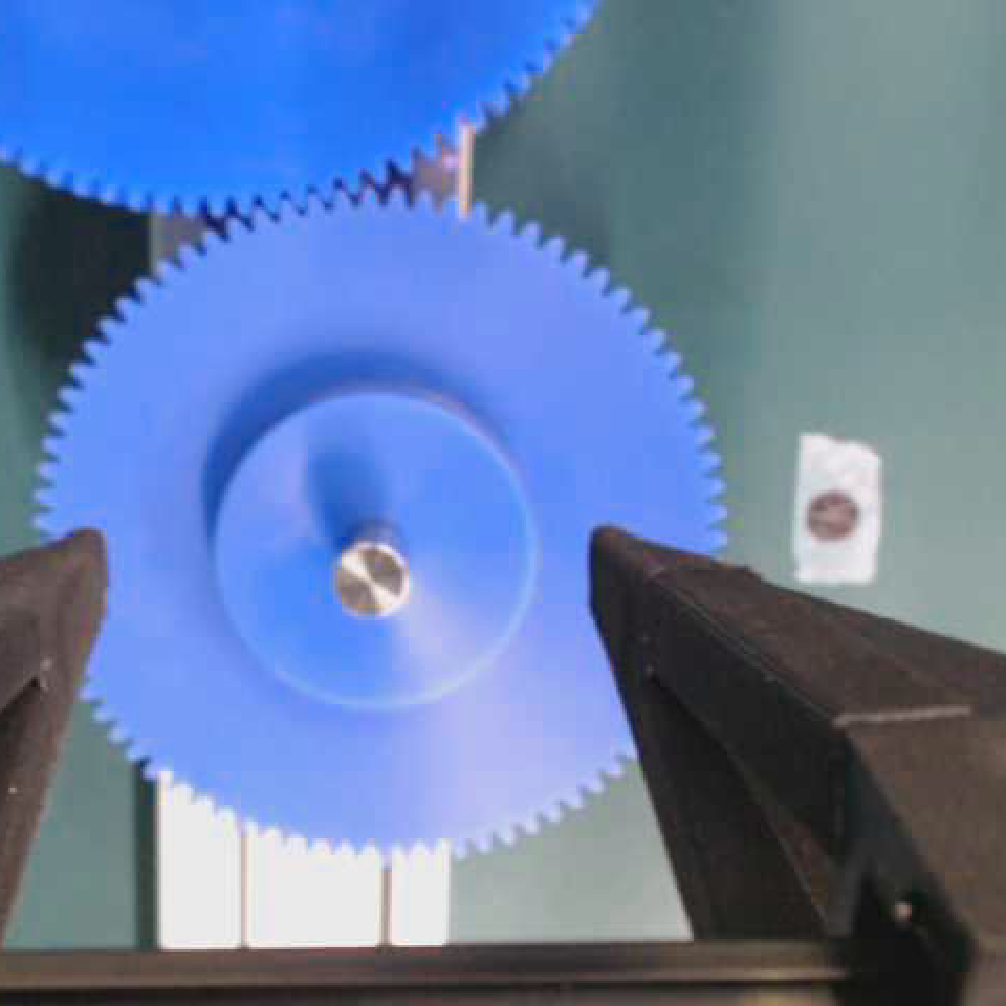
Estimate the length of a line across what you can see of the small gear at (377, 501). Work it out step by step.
Actual span: about 11.8 cm
Endpoints: (243, 815), (499, 218)
Span in the image = sqrt((499 - 243)^2 + (815 - 218)^2) = 650 px
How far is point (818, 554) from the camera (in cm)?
28.7
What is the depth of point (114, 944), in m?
0.308
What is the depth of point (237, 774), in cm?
24.7
